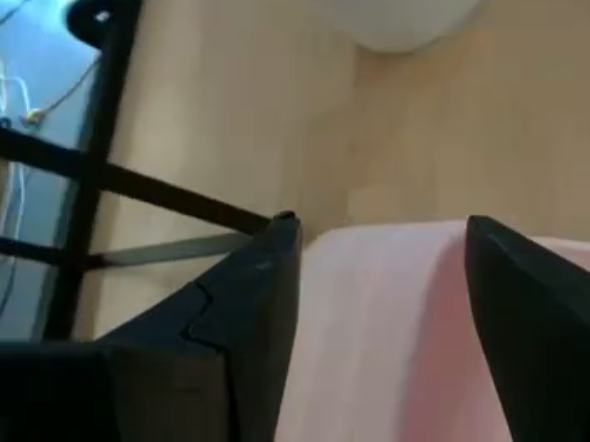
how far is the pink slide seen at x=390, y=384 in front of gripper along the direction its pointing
The forward distance from the fingertips along the gripper's axis to the pink slide seen at x=390, y=384 is 0.065 metres.
